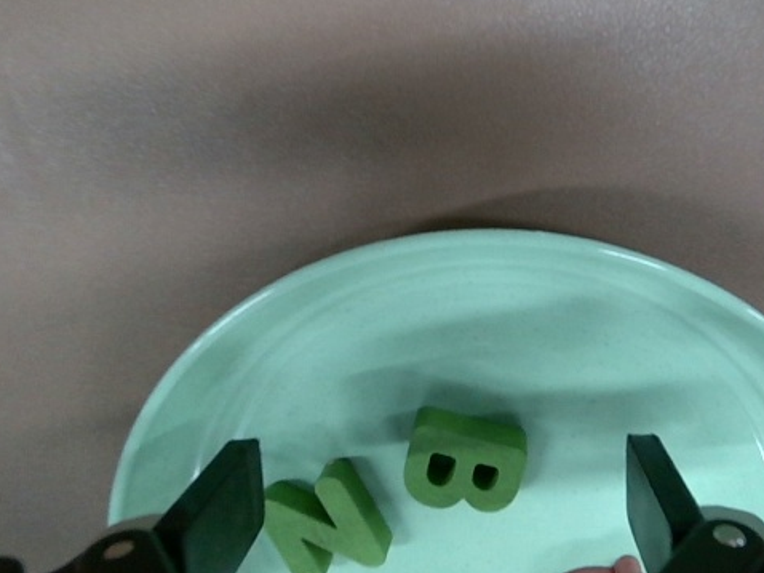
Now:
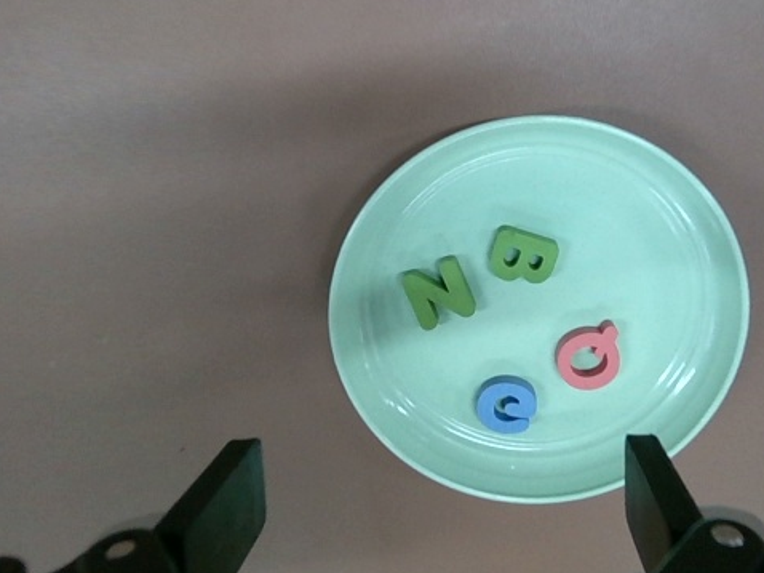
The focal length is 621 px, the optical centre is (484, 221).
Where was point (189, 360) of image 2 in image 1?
out of view
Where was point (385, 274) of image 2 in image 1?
hidden
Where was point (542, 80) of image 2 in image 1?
[478, 145]
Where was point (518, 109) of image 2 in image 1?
[437, 200]
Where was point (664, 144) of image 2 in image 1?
[717, 250]
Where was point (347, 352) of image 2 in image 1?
out of view
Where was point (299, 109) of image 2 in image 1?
[48, 219]
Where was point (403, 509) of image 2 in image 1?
out of view
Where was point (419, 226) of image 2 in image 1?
[277, 414]
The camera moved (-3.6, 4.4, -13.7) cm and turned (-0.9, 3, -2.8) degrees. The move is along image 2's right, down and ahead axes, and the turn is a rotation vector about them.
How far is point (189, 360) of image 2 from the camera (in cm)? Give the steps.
Same point in image 1: out of view, so can't triangulate
Depth ~ 32.5 cm
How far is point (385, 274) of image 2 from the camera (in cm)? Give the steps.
Same point in image 1: hidden, so can't triangulate
Depth ~ 30.5 cm
